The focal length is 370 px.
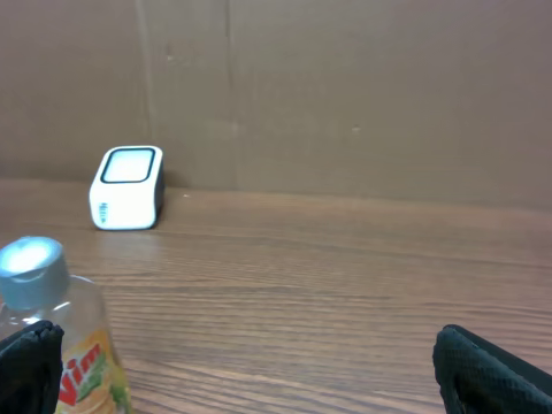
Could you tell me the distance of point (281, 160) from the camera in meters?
0.619

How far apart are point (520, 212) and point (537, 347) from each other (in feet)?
0.978

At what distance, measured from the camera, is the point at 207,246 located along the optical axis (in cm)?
48.4

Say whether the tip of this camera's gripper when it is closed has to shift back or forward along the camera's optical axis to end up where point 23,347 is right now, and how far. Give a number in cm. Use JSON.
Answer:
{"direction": "back", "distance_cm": 1.8}

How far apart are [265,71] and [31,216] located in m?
0.425

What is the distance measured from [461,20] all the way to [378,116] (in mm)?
158

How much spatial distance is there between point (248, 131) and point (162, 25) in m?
0.206

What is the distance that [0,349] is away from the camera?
0.238 feet

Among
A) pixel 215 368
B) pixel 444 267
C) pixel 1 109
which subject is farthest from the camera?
pixel 1 109

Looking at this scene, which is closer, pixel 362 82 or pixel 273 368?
pixel 273 368

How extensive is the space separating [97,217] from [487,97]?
0.572 metres

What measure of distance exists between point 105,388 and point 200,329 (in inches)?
5.54

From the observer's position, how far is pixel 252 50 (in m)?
0.553

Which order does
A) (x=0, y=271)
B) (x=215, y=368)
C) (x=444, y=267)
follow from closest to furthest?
1. (x=0, y=271)
2. (x=215, y=368)
3. (x=444, y=267)

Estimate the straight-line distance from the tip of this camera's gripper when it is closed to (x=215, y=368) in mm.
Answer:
243

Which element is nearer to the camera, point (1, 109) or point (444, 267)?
point (444, 267)

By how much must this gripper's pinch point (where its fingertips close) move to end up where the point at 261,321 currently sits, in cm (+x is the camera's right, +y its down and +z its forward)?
(-0.9, 7.7, 26.7)

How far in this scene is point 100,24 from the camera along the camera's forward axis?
57.1 cm

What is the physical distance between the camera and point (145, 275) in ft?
1.395

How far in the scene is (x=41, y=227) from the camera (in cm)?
52.7

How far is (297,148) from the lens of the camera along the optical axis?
23.86 inches

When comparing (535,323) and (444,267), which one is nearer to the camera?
(535,323)

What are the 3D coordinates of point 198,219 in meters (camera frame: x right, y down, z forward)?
(-0.116, 0.018, 0.552)

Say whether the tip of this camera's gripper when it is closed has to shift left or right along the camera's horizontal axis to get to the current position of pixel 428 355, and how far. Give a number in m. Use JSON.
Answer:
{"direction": "right", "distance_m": 0.136}

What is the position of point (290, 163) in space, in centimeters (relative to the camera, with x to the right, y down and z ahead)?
(2.3, -7.1, 61.8)

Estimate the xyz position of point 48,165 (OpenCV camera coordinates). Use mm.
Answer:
(-443, -82, 701)

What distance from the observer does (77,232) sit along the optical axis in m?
0.514
